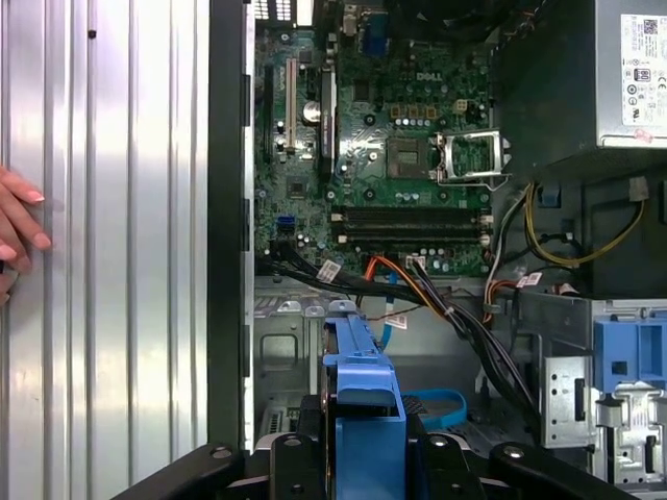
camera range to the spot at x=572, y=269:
376 mm
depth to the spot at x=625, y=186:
378 mm
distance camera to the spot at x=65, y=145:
407 mm
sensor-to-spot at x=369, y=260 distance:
382 mm
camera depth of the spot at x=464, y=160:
421 mm
